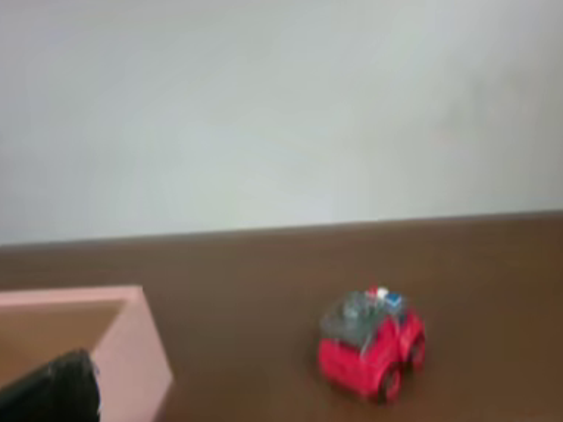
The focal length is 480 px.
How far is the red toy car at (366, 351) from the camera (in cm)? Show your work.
True size ≈ 8.2 cm
Edges: (349, 387), (396, 294)
Apparent size = √((396 - 349)² + (387 - 294)²) = 104 px
Depth = focal length × true size / apparent size = 480 × 8.2 / 104 = 37.8 cm
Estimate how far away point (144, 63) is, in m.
0.572
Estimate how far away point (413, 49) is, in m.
0.538
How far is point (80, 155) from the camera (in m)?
0.640
